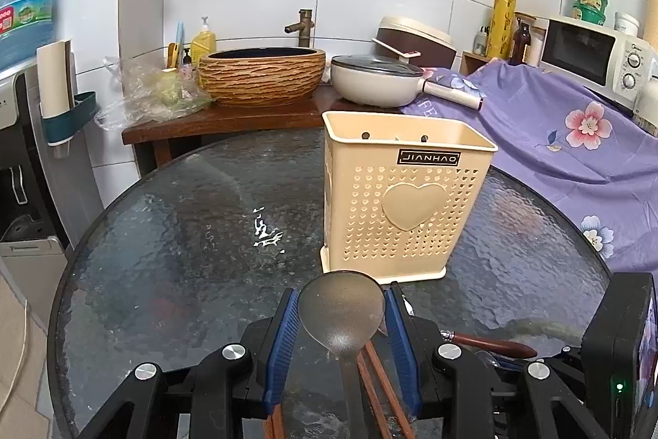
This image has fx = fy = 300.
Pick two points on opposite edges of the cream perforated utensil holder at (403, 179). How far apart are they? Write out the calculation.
Actual size ≈ 16.6 cm
Edges: (401, 281), (410, 116)
Apparent size = √((410 − 401)² + (281 − 116)²) = 165 px
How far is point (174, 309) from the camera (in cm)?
24.8
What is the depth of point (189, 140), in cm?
75.3
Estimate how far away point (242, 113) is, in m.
0.717
